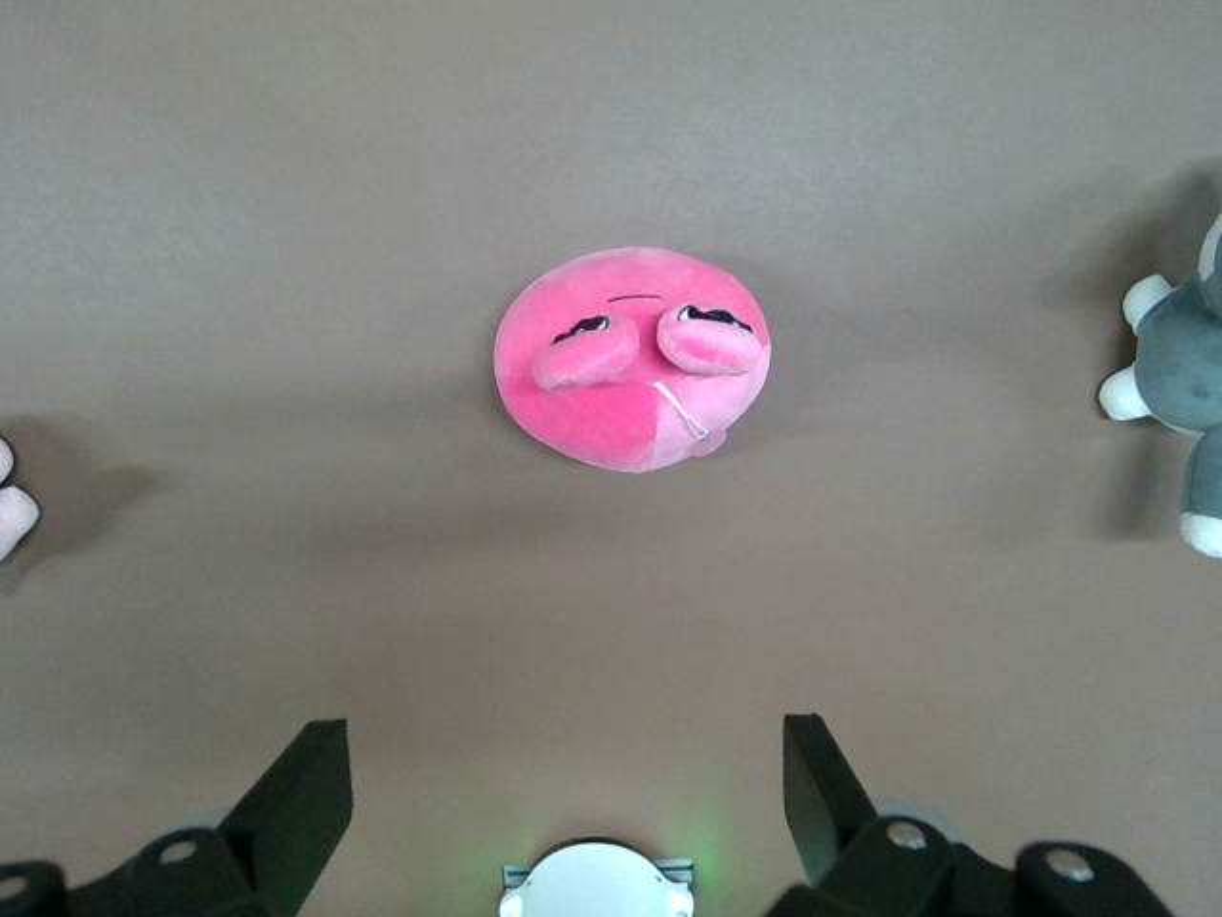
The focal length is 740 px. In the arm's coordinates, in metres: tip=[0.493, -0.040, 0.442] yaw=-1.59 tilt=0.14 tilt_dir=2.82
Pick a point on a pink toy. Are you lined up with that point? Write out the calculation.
Pink toy: pixel (634, 352)
Where the gripper would land: (613, 433)
Offset right in the image ~ 0.014 m
Offset up in the image ~ 0.057 m
Image right, in the arm's axes = (cos(yaw), sin(yaw)) = (cos(-1.59), sin(-1.59)) = (-0.019, -1.000)
Image up, in the arm's axes = (-sin(yaw), cos(yaw)) = (1.000, -0.019)
Move = offset right * image right + offset up * image up = 0.014 * (-0.019, -1.000) + 0.057 * (1.000, -0.019) = (0.057, -0.015) m
Goal = tip + move = (0.493, -0.040) + (0.057, -0.015) = (0.550, -0.055) m
Length of the move = sqrt(0.057**2 + (-0.015)**2) = 0.059 m
Lined up (within 0.02 m)? 0.059 >= 0.02, so no
